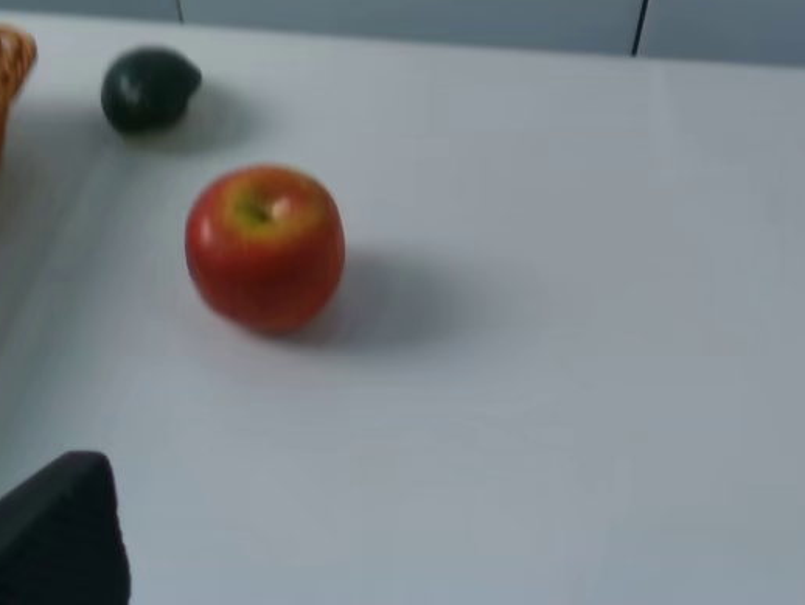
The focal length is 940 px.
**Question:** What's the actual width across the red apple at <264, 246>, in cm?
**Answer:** About 7.5 cm.

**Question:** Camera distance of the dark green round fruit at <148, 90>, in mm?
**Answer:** About 590 mm.

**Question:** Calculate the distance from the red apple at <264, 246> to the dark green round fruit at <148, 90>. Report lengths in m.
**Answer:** About 0.199 m.

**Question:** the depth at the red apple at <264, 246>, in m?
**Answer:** About 0.446 m.

